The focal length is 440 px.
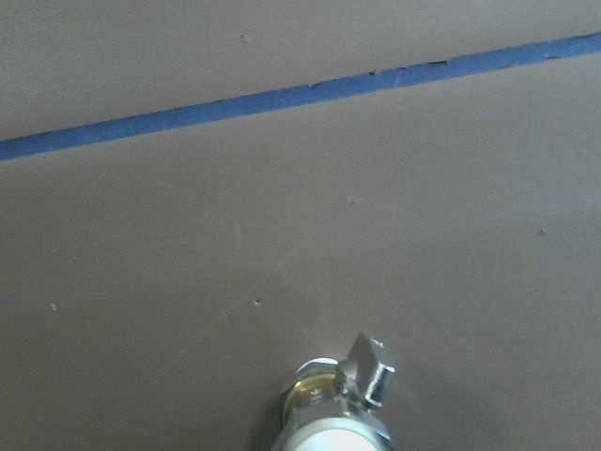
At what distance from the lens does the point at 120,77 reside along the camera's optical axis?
0.222 metres

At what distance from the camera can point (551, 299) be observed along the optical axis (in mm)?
218

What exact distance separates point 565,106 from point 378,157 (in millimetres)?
97

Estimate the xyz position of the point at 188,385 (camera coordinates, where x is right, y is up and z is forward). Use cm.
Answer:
(-5.7, -7.9, 21.9)

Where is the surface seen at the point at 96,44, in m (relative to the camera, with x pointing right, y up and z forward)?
(-0.104, 0.093, 0.222)

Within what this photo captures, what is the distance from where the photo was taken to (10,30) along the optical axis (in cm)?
22.2

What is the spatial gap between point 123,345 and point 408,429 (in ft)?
0.488

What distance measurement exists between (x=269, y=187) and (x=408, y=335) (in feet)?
0.334

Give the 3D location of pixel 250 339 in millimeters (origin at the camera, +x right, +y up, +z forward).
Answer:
(-25, -56, 219)

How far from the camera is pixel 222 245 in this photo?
0.220m

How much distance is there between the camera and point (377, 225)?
8.64 inches

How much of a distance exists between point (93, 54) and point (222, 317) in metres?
0.148

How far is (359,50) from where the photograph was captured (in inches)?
8.68

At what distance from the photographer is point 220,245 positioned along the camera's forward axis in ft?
0.722

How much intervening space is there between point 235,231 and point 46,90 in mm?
120

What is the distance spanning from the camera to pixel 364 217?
0.720 ft

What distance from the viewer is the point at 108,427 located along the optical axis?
0.219 meters

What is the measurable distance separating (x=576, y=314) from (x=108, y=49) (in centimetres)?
27.1
